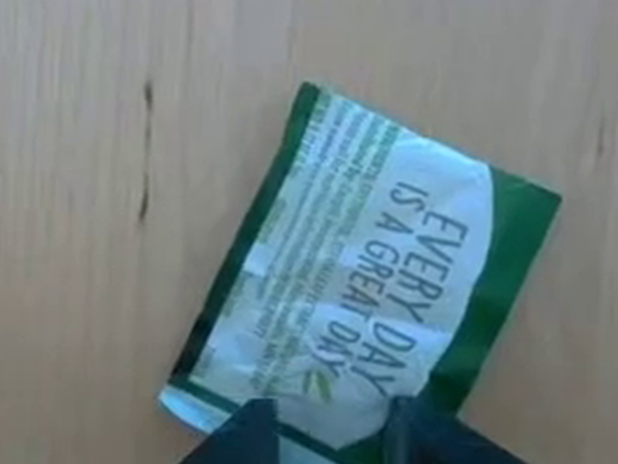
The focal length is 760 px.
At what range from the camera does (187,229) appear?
0.324 feet

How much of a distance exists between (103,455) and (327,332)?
0.112 feet

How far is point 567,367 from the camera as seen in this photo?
0.321 ft

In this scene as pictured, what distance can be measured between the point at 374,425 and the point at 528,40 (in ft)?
0.173

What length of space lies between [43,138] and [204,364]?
37 mm

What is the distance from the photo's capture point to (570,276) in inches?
3.88

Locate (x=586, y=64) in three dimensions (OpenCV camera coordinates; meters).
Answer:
(0.035, -0.021, 0.101)

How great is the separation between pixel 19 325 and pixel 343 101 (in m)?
0.052

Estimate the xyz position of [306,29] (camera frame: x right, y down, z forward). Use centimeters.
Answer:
(-0.1, -2.6, 10.1)

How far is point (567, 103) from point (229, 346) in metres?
0.053

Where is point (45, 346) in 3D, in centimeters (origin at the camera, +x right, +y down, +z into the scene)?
(-3.5, 1.5, 9.8)

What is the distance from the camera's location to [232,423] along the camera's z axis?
92 millimetres

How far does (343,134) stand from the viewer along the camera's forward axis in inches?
3.87

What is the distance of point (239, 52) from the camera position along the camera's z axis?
0.330 ft

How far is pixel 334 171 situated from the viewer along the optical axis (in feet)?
0.321

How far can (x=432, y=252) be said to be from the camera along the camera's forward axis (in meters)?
0.097

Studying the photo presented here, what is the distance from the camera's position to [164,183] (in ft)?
0.326
